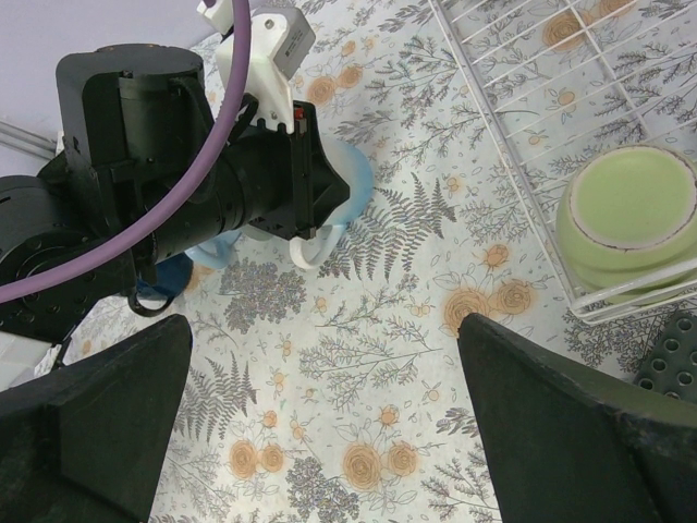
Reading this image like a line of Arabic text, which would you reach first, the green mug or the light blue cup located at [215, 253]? the green mug
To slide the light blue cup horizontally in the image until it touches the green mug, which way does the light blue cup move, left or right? right
